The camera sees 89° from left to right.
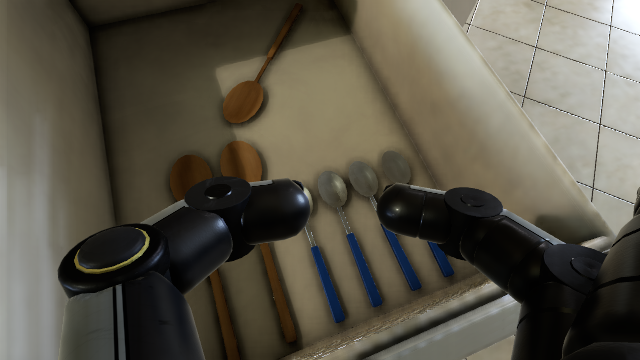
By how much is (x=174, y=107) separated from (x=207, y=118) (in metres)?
0.056

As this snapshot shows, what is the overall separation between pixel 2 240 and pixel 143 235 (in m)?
0.231

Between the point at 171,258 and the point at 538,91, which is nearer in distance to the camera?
the point at 171,258

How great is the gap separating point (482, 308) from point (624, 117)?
162.8cm

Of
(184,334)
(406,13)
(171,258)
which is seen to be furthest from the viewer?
(406,13)

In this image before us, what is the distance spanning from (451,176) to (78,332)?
42.5cm

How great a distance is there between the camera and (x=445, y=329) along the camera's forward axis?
0.660ft

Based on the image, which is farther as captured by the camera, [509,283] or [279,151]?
[279,151]

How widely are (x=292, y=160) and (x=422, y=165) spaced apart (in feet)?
0.629

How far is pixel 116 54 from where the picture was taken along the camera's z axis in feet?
1.784

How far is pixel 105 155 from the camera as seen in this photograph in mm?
465

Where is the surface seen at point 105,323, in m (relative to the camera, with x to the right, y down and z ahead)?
(-0.049, 0.033, 0.075)

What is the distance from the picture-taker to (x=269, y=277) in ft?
1.324

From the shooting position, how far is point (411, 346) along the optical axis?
0.632ft

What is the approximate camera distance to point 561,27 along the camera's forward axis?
60.57 inches

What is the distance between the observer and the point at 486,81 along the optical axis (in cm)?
32.3

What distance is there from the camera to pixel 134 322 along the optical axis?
75mm

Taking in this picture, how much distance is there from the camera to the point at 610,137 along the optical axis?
1.297 meters

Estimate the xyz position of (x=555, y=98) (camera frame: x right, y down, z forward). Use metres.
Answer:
(0.978, -0.338, 1.364)

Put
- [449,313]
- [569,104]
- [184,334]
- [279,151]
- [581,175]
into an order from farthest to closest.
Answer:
[569,104]
[581,175]
[279,151]
[449,313]
[184,334]

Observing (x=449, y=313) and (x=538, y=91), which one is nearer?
(x=449, y=313)

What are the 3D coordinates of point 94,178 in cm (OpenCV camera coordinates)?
(-28.3, -0.2, 41.1)

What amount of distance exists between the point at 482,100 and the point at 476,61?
39 mm
